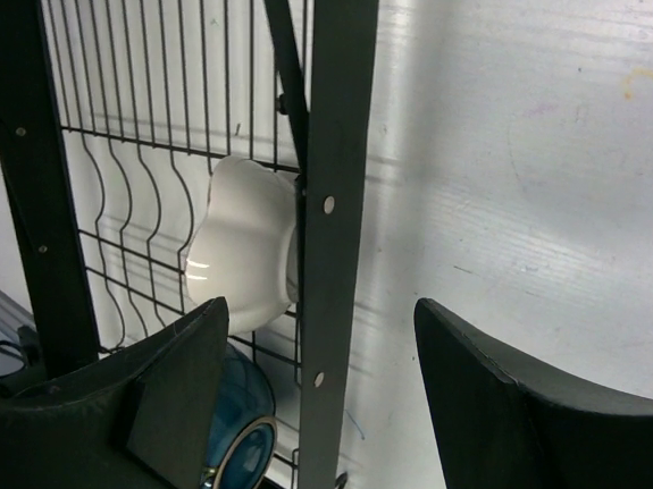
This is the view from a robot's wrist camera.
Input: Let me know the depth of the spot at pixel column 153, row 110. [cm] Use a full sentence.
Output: The estimated depth of the spot at pixel column 153, row 110 from the camera is 32.2 cm.
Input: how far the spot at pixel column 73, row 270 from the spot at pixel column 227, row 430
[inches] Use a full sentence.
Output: The segment joining the spot at pixel column 73, row 270 and the spot at pixel column 227, row 430 has a length of 9.3 in.
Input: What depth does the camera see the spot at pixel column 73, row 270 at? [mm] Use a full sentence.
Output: From the lens, the spot at pixel column 73, row 270 is about 397 mm away.
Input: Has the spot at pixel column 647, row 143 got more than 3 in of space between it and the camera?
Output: yep
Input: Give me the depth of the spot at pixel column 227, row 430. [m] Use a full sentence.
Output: The spot at pixel column 227, row 430 is at a depth of 0.257 m.
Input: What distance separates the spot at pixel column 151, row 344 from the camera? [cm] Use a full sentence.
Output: The distance between the lens and the spot at pixel column 151, row 344 is 10.0 cm.
